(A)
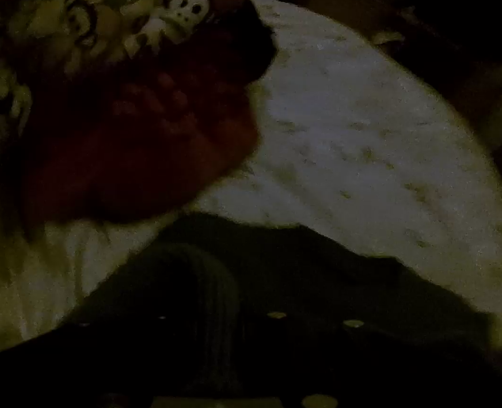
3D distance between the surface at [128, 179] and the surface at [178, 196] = 2.2 in
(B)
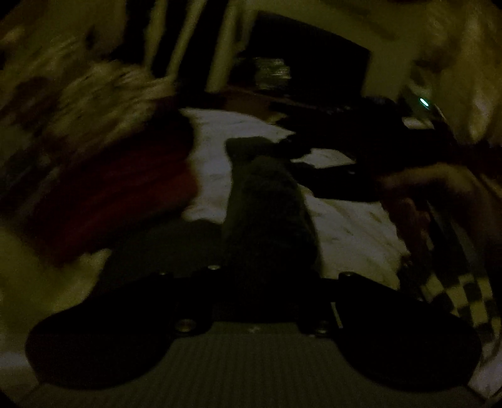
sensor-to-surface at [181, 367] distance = 1.8 in
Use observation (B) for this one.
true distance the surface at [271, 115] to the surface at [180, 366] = 63.9 in
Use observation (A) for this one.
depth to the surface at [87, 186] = 12.5 in
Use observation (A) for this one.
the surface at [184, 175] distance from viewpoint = 14.1 in
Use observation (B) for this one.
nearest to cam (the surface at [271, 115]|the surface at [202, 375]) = The surface at [202, 375]
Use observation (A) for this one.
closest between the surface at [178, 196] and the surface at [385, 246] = The surface at [178, 196]
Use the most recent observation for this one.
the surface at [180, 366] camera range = 1.8 in
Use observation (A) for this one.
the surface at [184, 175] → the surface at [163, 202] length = 1.4 in
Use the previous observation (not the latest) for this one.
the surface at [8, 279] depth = 10.2 in
